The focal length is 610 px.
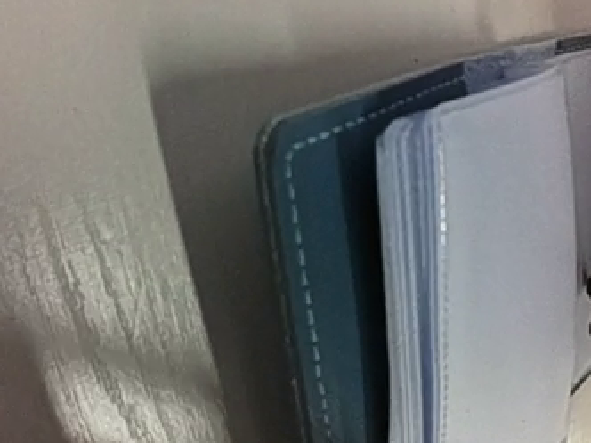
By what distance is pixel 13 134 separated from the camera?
73 millimetres

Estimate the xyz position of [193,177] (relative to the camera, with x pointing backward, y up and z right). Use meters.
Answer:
(-0.089, 0.007, -0.015)

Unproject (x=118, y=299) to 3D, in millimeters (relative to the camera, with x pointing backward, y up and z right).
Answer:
(-85, -11, -26)

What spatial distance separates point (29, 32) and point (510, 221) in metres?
0.083

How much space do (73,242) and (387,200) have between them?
0.043 m

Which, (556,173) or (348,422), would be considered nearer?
(348,422)

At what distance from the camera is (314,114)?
0.076 m

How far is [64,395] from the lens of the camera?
82 mm

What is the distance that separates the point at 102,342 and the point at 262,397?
0.032 meters

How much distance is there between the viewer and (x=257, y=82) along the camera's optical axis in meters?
0.093

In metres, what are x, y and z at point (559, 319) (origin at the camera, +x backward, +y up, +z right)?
(-0.124, -0.022, 0.058)

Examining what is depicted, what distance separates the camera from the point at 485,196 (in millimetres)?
96

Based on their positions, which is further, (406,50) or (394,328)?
(406,50)

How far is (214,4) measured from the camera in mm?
87

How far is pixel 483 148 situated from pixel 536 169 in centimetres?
2.1

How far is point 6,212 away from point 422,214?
0.057m

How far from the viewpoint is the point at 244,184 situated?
94 millimetres

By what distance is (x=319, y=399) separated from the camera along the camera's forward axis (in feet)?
0.277

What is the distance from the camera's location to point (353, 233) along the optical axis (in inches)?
3.23

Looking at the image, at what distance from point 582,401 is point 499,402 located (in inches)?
3.60
